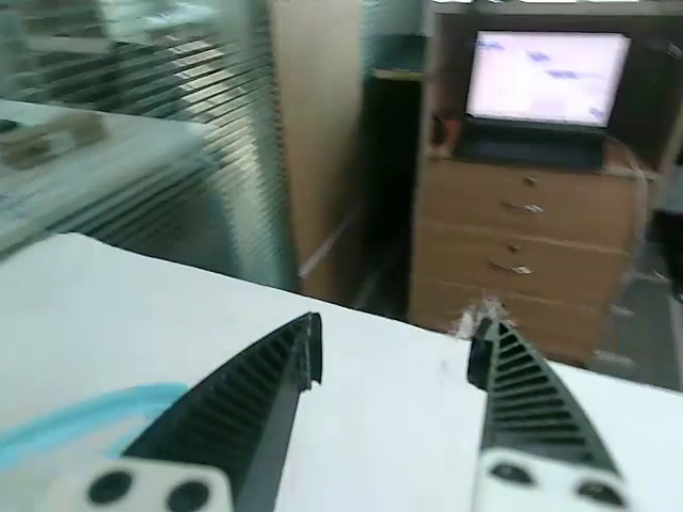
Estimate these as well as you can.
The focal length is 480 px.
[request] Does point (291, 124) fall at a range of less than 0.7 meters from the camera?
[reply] No.
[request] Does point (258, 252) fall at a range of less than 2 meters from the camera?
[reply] Yes.
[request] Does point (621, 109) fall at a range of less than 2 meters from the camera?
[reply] Yes.
